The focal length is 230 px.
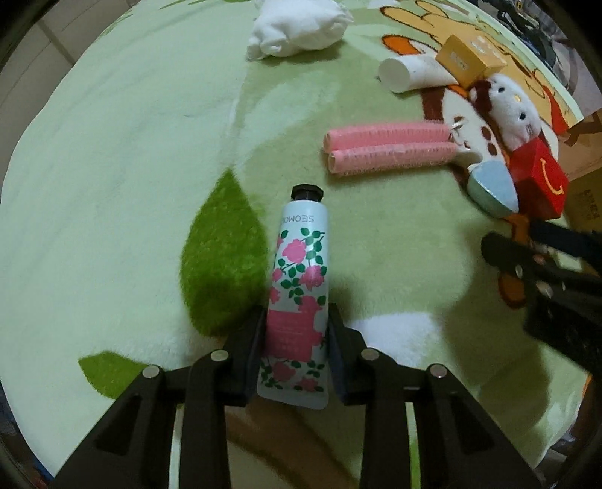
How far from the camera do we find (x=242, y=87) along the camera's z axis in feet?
0.41

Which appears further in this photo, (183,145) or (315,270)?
(183,145)

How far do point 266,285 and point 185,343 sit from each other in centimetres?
5.4

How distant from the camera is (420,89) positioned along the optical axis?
130 millimetres

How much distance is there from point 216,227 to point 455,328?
145 mm

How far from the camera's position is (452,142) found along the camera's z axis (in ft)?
0.35

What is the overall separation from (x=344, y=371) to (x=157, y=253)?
10.9 centimetres

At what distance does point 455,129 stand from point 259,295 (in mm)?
182

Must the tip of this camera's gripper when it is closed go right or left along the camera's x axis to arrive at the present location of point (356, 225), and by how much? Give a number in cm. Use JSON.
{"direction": "right", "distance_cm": 3.1}

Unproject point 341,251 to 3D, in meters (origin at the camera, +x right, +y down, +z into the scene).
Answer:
(0.023, 0.000, 0.112)

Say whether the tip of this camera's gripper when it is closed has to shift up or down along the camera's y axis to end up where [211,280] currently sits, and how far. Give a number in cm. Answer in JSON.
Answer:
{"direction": "up", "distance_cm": 2.1}

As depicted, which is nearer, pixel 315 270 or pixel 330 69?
pixel 315 270

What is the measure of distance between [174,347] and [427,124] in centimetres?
19.3

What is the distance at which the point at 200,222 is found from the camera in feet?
0.38

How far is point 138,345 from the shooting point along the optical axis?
0.10 m

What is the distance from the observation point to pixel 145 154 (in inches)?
4.72

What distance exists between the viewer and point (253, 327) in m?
0.10

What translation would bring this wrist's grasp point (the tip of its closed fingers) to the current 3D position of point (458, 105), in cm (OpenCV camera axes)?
(14.1, -16.1, 0.0)

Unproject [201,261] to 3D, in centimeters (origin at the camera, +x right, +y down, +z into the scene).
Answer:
(-4.8, 0.5, 11.1)

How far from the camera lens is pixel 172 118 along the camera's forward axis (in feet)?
0.41

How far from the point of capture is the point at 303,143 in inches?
4.75

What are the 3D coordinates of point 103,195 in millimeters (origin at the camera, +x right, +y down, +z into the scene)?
(-133, -39, 116)

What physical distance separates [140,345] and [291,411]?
0.09 metres

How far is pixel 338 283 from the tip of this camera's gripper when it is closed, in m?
0.04
